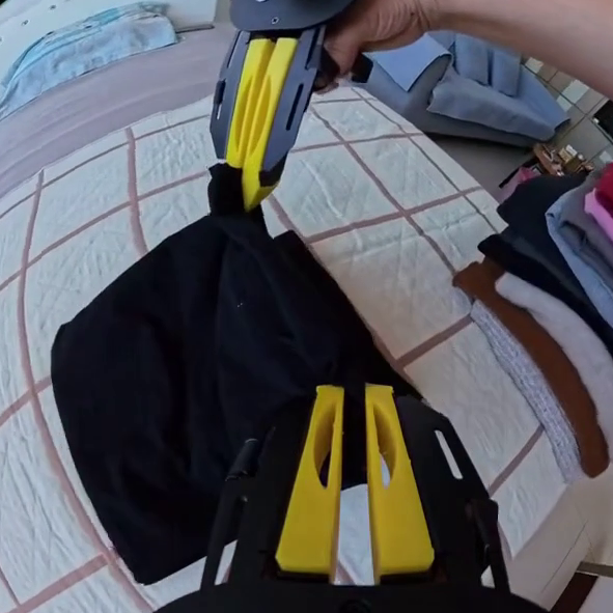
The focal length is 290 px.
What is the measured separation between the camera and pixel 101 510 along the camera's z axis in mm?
195

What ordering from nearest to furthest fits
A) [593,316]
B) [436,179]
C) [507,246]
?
[593,316], [507,246], [436,179]

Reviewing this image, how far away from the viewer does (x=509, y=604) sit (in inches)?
1.02

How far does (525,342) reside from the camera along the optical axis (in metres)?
0.311

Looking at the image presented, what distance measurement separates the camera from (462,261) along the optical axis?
0.437 m

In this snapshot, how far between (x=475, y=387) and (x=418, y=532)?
0.343 meters

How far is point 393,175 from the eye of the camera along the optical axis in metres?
0.515

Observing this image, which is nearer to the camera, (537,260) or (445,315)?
(537,260)

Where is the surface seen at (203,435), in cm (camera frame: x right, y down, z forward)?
(-10.3, 11.8, 25.5)

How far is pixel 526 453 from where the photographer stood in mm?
290

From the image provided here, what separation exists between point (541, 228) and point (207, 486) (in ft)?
1.415

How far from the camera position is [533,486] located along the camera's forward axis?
0.883 ft

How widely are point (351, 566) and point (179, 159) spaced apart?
0.625 m

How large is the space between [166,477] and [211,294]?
187 mm

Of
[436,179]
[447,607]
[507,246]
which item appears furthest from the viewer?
[436,179]

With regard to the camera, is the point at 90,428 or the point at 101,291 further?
the point at 101,291

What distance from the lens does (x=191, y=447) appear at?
0.250 meters

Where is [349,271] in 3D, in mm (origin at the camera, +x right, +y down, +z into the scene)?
(54, -47, 384)

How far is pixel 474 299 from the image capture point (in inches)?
14.93

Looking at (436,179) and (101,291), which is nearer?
(101,291)

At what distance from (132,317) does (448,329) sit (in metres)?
0.393

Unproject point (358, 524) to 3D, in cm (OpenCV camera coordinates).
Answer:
(4.8, 21.4, 23.0)

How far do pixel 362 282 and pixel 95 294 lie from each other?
338mm
